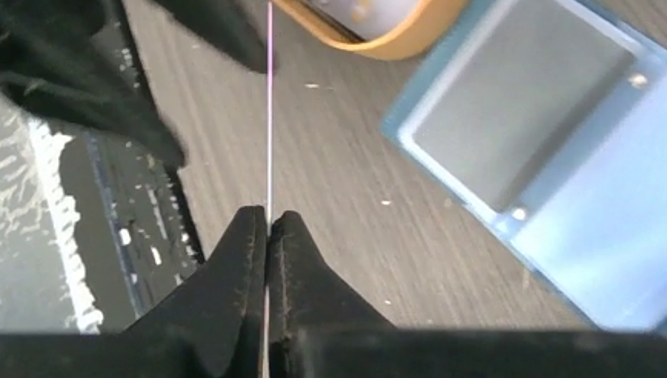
Input: Less than 130 mm between the lens and the spot at (91, 48)?
A. No
B. Yes
Output: A. No
Input: Not the pixel distance, the real one: how far is the spot at (507, 105) from the spot at (534, 174)?
A. 63 mm
B. 124 mm
C. 245 mm
D. 32 mm
Output: D. 32 mm
Input: Let me know the depth of the spot at (394, 240).
A. 338 mm
B. 229 mm
Output: A. 338 mm
Input: The spot at (384, 243) closer than 600 mm to the lens?
A. No
B. Yes
Output: B. Yes
Input: The spot at (309, 100) or the spot at (507, 105), which one's closer?
A. the spot at (309, 100)
B. the spot at (507, 105)
Output: B. the spot at (507, 105)
Input: distance camera the spot at (206, 20)
A. 493 mm
B. 909 mm
C. 267 mm
Output: C. 267 mm
